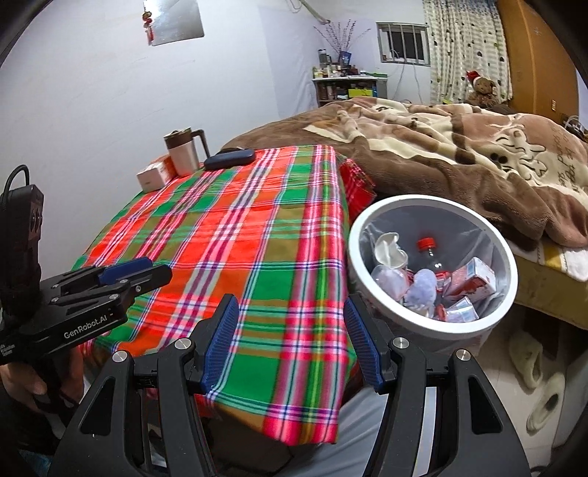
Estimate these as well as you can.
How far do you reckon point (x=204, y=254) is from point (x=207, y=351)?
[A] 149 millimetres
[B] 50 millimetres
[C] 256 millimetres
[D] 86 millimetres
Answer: C
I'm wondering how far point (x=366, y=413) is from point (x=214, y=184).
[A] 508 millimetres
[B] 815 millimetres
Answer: A
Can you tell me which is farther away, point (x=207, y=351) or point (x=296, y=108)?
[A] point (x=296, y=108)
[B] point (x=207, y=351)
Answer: A
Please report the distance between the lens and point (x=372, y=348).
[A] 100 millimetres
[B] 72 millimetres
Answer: B
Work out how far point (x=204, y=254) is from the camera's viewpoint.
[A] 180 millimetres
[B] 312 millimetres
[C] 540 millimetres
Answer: B
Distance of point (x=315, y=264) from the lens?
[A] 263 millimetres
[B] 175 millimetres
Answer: A
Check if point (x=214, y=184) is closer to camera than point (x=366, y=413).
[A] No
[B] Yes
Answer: A
